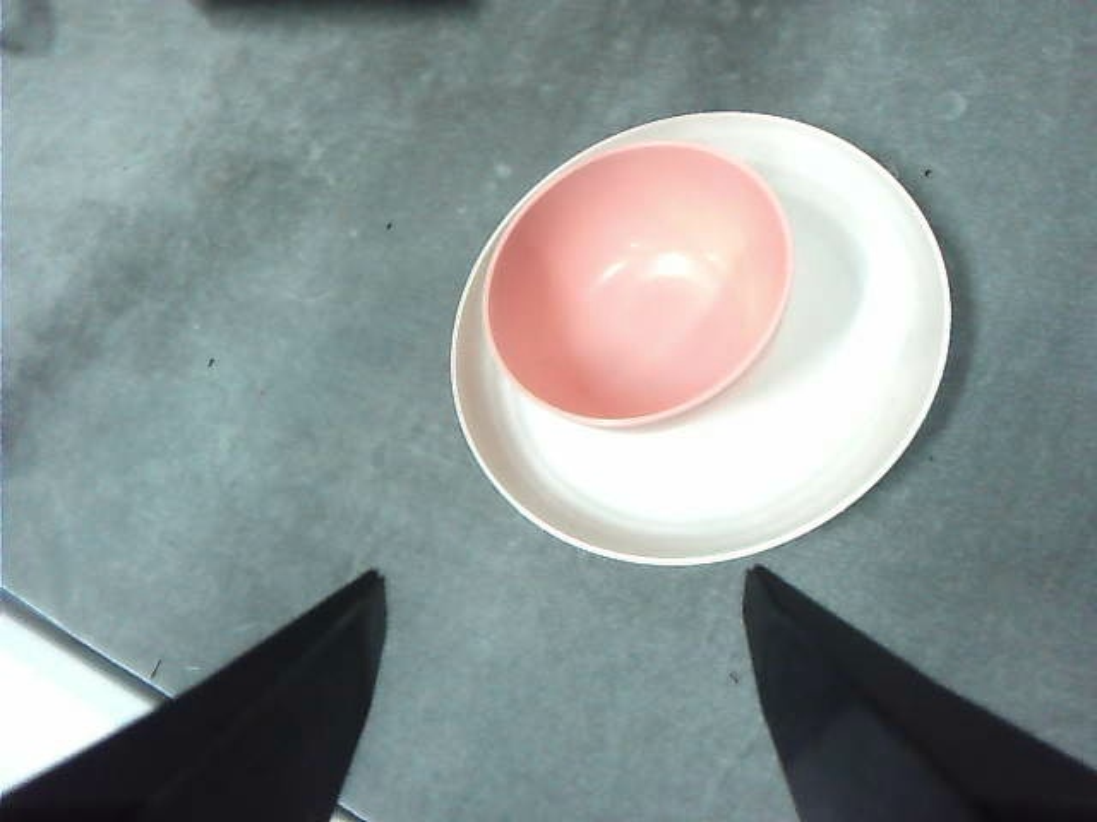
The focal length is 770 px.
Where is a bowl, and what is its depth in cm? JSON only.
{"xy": [638, 283], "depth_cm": 35.3}
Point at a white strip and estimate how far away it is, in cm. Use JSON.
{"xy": [52, 702], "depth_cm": 37.0}
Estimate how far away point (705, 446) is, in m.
0.313
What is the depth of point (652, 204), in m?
0.331
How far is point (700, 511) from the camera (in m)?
0.301
